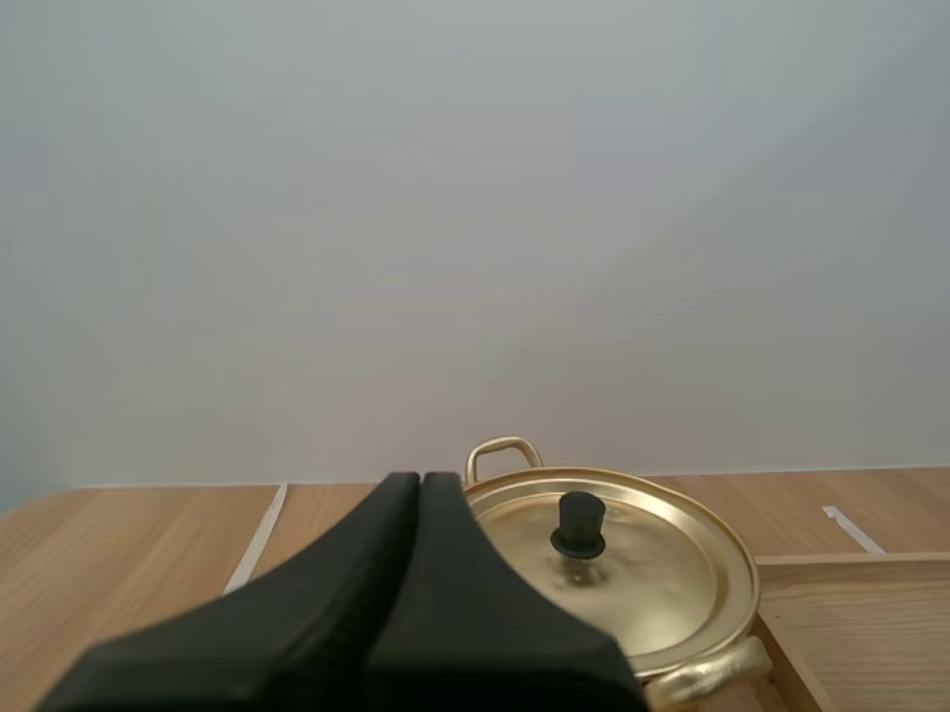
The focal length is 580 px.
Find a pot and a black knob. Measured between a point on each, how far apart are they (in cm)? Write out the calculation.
Pot: pixel (625, 552), depth ≈ 29.6 cm
Black knob: pixel (579, 540), depth ≈ 29.1 cm
Offset across the image ≈ 2.6 cm
Depth offset = 29.6 - 29.1 = 0.5 cm
Total distance = sqrt(offset across the image^2 + depth offset^2) = sqrt(2.6^2 + 0.5^2) = 2.6 cm
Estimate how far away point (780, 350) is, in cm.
48.7
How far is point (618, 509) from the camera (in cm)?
34.6
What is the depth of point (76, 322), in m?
0.458
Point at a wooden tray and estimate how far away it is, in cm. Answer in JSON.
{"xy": [852, 626], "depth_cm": 33.3}
